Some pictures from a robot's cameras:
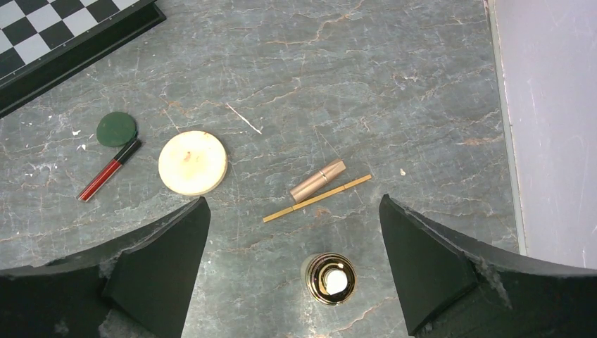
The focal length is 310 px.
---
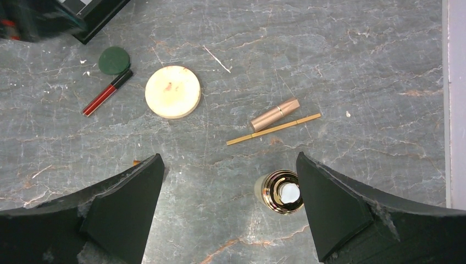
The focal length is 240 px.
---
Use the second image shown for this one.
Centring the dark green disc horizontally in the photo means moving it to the right.
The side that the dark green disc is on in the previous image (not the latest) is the left.
